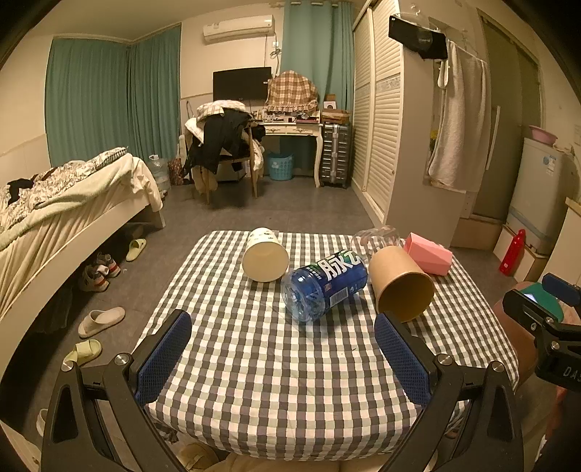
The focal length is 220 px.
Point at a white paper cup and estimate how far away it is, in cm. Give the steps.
Location: (265, 259)
Edge pixels: (245, 250), (288, 261)
Size in pixels = √((288 - 245)² + (261 - 250)²) = 44 px
Actual size ≈ 6.9 cm
Distance from the camera = focal length · actual size / size in pixels = 220 · 6.9 / 44 = 34.5 cm
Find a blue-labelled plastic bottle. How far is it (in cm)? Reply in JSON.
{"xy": [311, 289], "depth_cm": 25.7}
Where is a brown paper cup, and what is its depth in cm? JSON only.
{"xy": [402, 287], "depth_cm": 31.0}
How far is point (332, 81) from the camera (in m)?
2.043
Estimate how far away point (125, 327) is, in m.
0.800
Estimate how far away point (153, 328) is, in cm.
25.8
